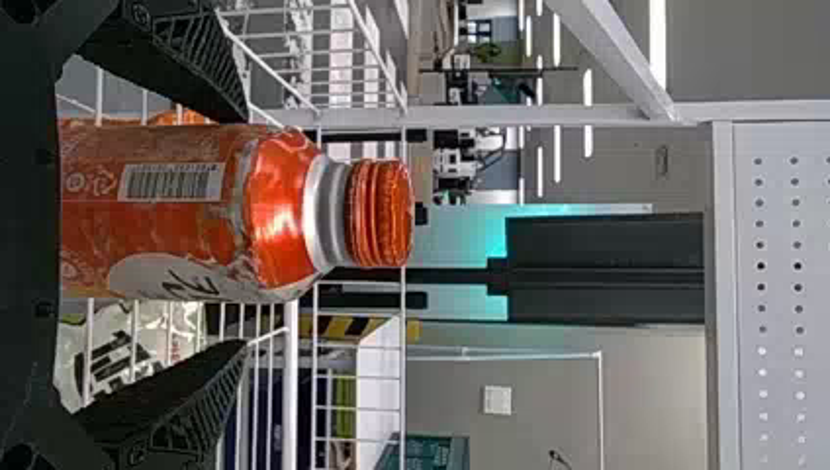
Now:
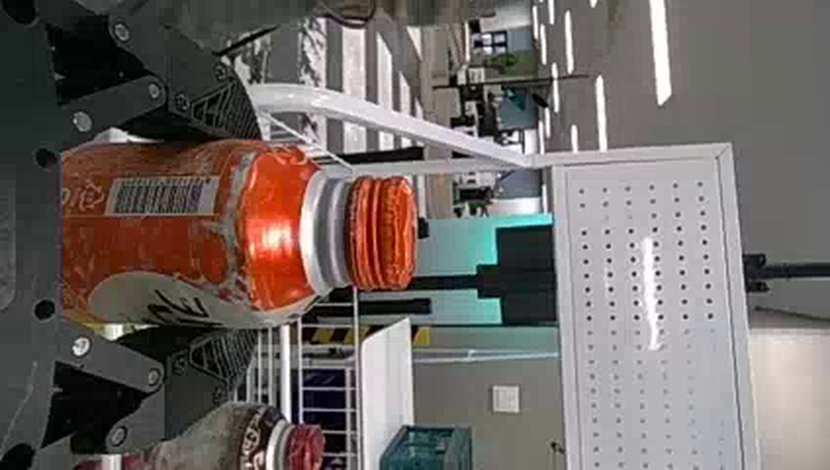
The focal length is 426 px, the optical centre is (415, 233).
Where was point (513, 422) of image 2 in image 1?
[505, 424]
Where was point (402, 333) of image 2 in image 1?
[396, 330]
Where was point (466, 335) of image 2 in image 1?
[462, 332]
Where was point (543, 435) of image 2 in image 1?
[539, 442]
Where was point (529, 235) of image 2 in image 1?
[547, 227]
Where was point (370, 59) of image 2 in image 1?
[357, 34]
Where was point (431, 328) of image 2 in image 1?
[422, 322]
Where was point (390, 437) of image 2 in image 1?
[383, 446]
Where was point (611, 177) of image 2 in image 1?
[803, 139]
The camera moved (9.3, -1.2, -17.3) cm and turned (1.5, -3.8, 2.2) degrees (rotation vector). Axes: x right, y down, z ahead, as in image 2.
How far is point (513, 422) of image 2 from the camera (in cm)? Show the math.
Match in image 1: (505, 424)
Lens distortion: small
Corrected for the turn = (505, 424) rotated by (-1.5, 3.8, -2.2) degrees = (544, 437)
Disparity in x = 544 - 513 = 31 px
Pixels from centre = 544 - 415 = 129 px
Depth = (focal length * move right - pixels from centre * move ahead) / disparity = (426 * 9.3 - 129 * (-17.3)) / 31 = (3961.8 - (-2231.7)) / 31 = 6193.5 / 31 = 199.8 cm
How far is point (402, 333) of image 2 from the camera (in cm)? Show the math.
Match in image 1: (396, 330)
Lens distortion: small
Corrected for the turn = (396, 330) rotated by (-1.5, 3.8, -2.2) degrees = (428, 342)
Disparity in x = 428 - 402 = 26 px
Pixels from centre = 428 - 415 = 13 px
Depth = (focal length * move right - pixels from centre * move ahead) / disparity = (426 * 9.3 - 13 * (-17.3)) / 26 = (3961.8 - (-224.9)) / 26 = 4186.7 / 26 = 161.0 cm
